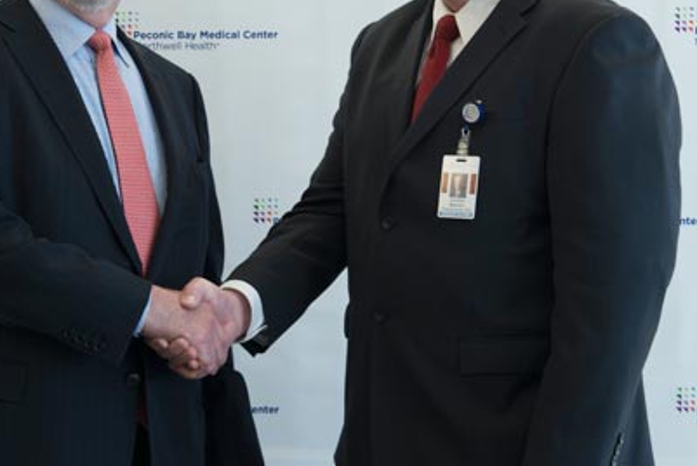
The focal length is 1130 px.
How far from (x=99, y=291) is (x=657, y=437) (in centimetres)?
178

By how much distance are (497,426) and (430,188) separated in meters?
0.39

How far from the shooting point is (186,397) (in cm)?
211

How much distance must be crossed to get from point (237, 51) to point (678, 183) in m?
1.54

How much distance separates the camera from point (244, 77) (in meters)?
2.99

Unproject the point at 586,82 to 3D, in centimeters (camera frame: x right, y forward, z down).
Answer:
(36, 171, -23)

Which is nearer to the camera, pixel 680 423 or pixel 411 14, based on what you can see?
pixel 411 14

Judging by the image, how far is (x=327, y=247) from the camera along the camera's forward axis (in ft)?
7.40

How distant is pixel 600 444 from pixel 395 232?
466 millimetres

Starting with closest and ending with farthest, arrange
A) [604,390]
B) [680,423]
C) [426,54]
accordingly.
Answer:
[604,390], [426,54], [680,423]

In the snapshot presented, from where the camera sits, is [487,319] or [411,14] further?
[411,14]

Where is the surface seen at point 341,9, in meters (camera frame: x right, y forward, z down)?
(-0.02, 3.00, -0.60)

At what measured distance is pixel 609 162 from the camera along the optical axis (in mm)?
1679

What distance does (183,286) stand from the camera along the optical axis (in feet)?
7.01

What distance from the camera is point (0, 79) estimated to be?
1.95 metres

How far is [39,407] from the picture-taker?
190 centimetres

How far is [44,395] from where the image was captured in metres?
1.91

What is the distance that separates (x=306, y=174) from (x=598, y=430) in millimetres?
1499

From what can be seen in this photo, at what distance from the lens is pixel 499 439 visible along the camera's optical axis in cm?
176

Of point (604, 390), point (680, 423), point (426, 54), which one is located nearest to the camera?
point (604, 390)

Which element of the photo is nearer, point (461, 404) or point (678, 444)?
point (461, 404)

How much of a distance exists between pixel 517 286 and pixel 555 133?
245 mm

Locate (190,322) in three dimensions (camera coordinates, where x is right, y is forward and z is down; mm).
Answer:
(-283, 2006, 160)
